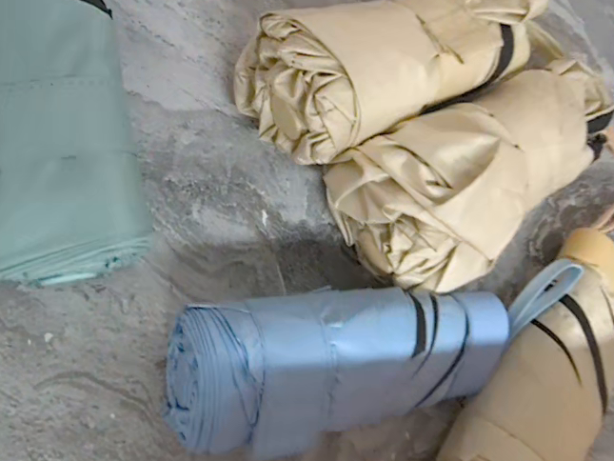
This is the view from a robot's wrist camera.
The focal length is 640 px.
> What's the front-to-back distance from the blue umbrella located at <325, 370> to the striped tan umbrella located at <537, 395>, relative to the camera? In m, please.
around 0.052 m
> How far away does the loose mint umbrella located at <38, 110> sit from the point where this was shot? In m, please.
around 0.239 m
> For this photo, is pixel <559, 70> or pixel <89, 375> closer to the camera?
pixel <89, 375>
> how far away is pixel <494, 250> from the blue umbrella located at <325, 370>
In m, please.
around 0.098 m
> Depth of pixel <311, 80> from the viewer? In m, please.
around 0.267 m
> what is distance of pixel <494, 250> to the camera
In m, please.
around 0.297 m
> The striped tan umbrella located at <537, 395> and the loose mint umbrella located at <38, 110>: distance? In m, please.
around 0.247 m
